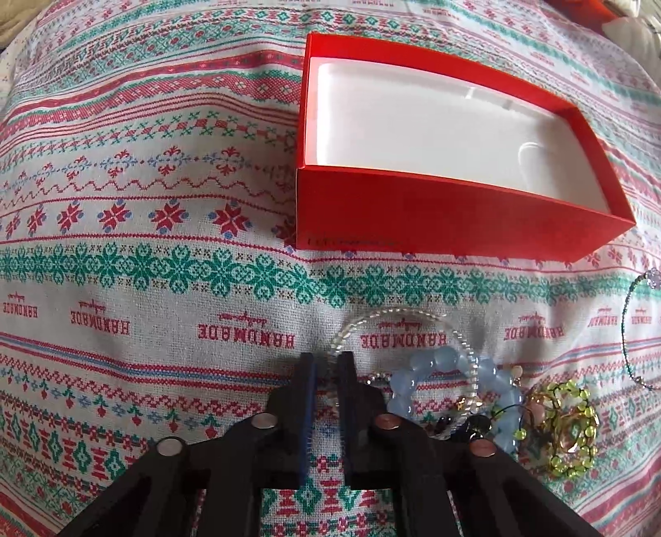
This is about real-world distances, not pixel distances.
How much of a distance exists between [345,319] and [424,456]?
0.244 feet

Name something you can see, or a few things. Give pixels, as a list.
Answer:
- clear beaded bracelet (396, 318)
- pale blue beaded bracelet (450, 364)

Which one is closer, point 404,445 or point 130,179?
point 404,445

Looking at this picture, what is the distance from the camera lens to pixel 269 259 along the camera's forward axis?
124 mm

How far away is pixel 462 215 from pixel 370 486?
97mm

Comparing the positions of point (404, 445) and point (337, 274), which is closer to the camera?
point (404, 445)

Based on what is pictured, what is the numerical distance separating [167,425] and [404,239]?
0.131 m

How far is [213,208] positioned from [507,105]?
173 mm

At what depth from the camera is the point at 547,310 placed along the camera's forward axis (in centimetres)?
13.6

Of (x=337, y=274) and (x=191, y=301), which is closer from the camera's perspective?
(x=191, y=301)

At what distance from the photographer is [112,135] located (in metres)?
0.129

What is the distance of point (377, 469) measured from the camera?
0.065m

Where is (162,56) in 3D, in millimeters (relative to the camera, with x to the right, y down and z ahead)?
(-128, -168, 159)

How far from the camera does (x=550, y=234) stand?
0.119 m

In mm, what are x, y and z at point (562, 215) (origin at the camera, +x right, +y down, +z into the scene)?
(100, -27, 101)

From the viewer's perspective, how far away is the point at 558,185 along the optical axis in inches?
5.14

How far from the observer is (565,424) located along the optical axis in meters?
0.111

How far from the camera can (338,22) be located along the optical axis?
7.03 inches
